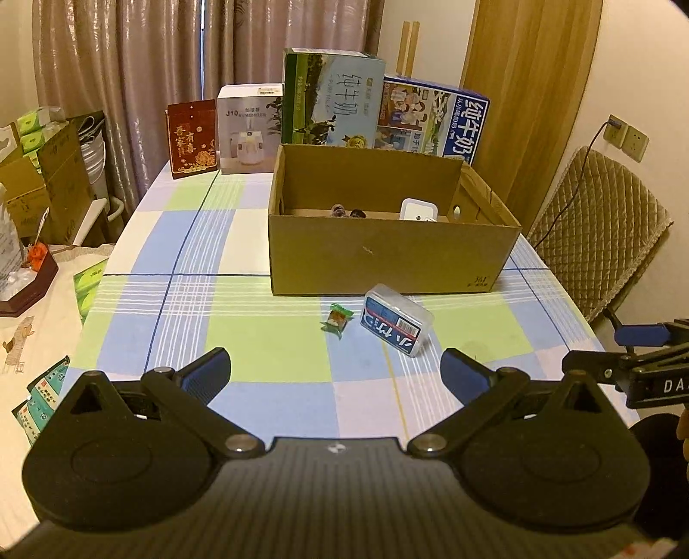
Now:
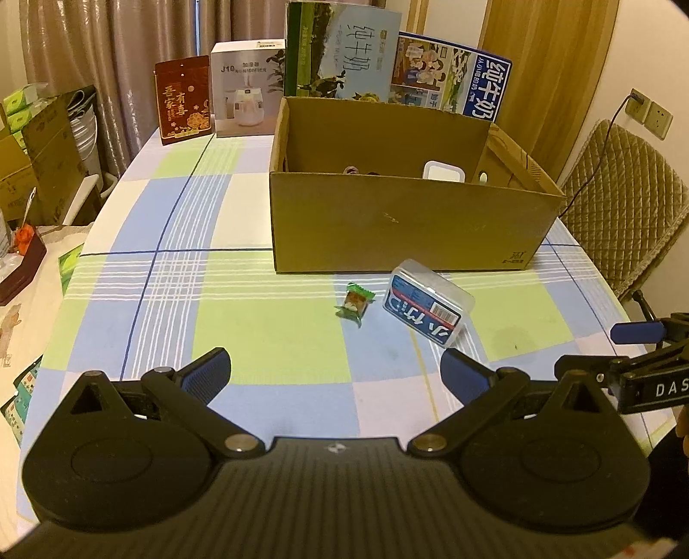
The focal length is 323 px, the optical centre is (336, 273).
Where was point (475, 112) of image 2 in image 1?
[455, 148]
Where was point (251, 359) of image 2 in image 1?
[251, 362]
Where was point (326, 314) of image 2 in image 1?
[313, 329]
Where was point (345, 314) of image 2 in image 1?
[328, 329]
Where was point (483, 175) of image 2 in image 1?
[457, 209]
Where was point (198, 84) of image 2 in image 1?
[206, 126]
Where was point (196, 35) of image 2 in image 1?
[201, 68]
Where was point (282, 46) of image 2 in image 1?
[280, 93]
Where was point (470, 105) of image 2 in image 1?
[451, 142]
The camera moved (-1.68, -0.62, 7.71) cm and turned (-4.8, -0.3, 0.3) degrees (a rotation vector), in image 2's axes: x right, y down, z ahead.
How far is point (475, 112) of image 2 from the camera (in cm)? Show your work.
In image 1: (455, 148)
Lens distortion: too large to triangulate
Estimated depth ≈ 62.9 cm
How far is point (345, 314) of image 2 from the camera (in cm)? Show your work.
In image 1: (328, 329)
Lens distortion: small
Without the rotation = (328, 329) rotated by (4.8, 0.3, -0.3) degrees = (330, 301)
Parallax in x = 330 − 345 = -15 px
Pixels from centre = 330 − 336 = -6 px
Depth = (focal length × move right − pixels from centre × move ahead) / parallax = (323 × (-1.68) − (-6) × 7.71) / (-15) = (-542.64 − (-46.26)) / (-15) = -496.38 / (-15) = 33.1 cm
